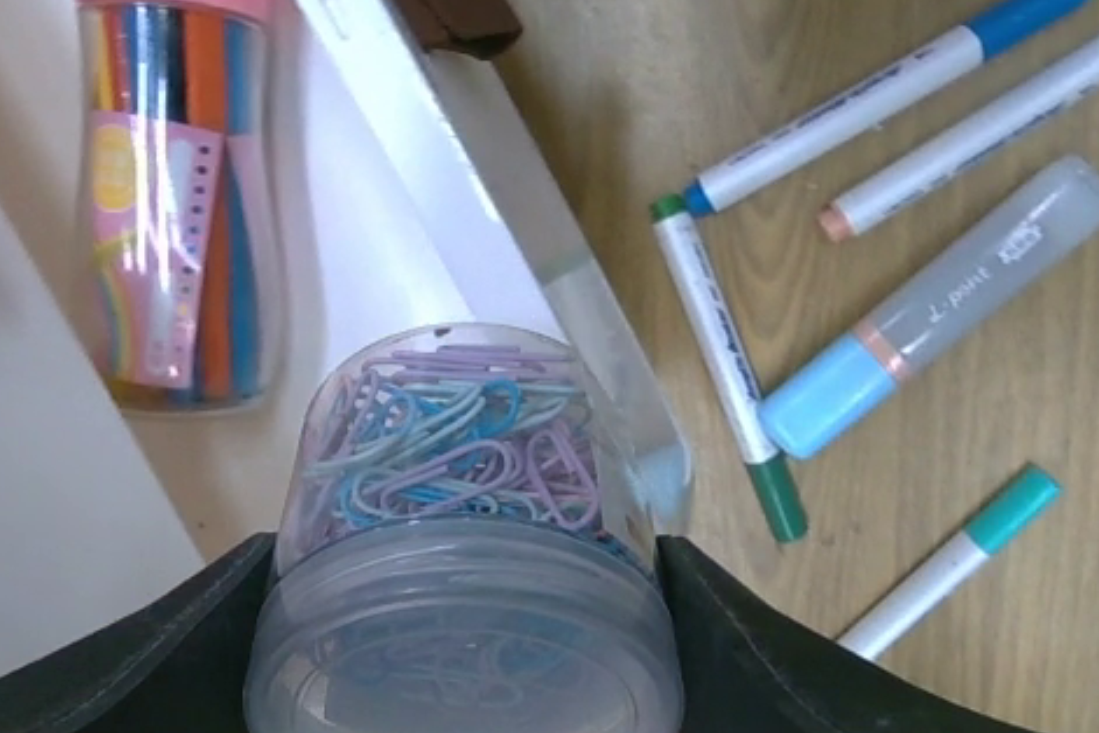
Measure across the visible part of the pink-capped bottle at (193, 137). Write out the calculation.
Actual size ≈ 3.9 cm
Endpoints: (85, 139), (262, 137)
Apparent size = √((262 − 85)² + (139 − 137)²) = 177 px
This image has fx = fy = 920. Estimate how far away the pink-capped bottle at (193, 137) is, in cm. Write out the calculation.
Depth = focal length × actual size ÷ apparent size = 920 × 3.9 ÷ 177 = 20.3 cm
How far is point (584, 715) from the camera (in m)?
0.121
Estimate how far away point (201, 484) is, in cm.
26.8
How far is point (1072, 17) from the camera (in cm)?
26.0
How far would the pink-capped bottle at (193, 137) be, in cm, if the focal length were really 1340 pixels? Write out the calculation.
Depth = focal length × actual size ÷ apparent size = 1340 × 3.9 ÷ 177 = 29.5 cm
